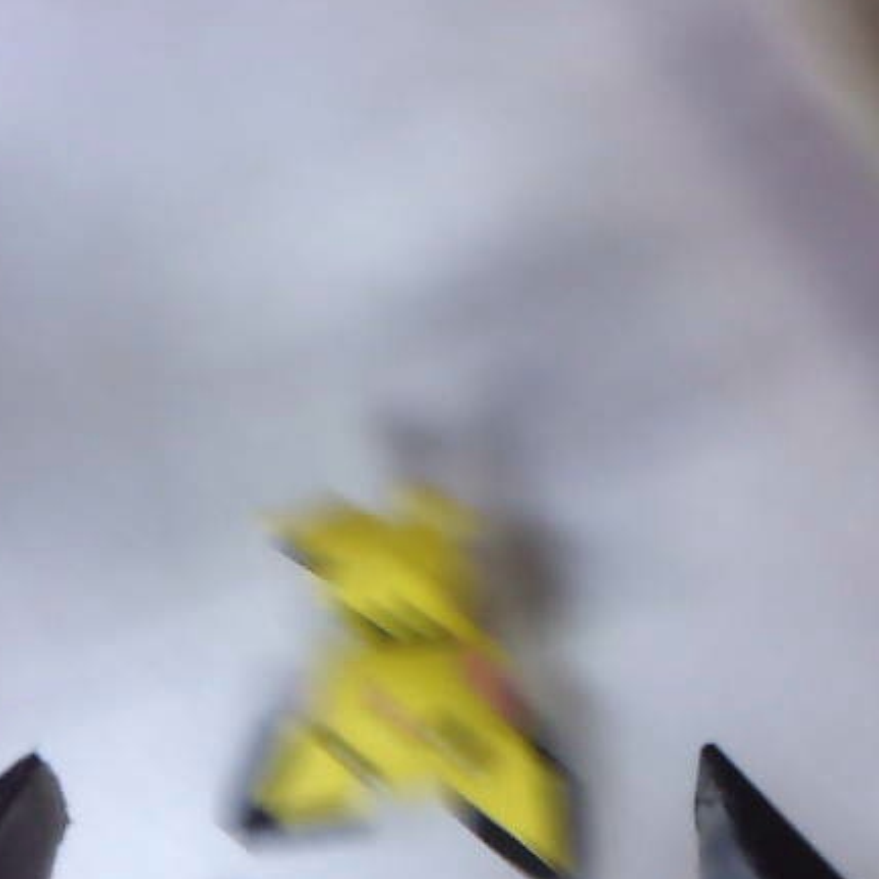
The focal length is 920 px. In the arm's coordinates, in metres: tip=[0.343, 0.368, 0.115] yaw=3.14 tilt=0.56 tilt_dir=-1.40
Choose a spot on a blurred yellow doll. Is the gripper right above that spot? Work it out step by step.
Blurred yellow doll: pixel (418, 696)
Where the gripper would land: (458, 623)
Error right in the image ≈ -0.006 m
Error up in the image ≈ -0.012 m
Image right, in the arm's axes = (cos(yaw), sin(yaw)) = (cos(3.14), sin(3.14)) = (-1.000, 0.002)
Image up, in the arm's axes = (-sin(yaw), cos(yaw)) = (-0.002, -1.000)
Move = error right × image right + error up × image up = -0.006 × (-1.000, 0.002) + (-0.012) × (-0.002, -1.000) = (0.006, 0.012) m
Goal = tip + move = (0.343, 0.368) + (0.006, 0.012) = (0.349, 0.380) m
Distance to move = √(0.006² + 0.012²) = 0.013 m
Lined up (within 0.02 m)? 0.013 < 0.02, so yes
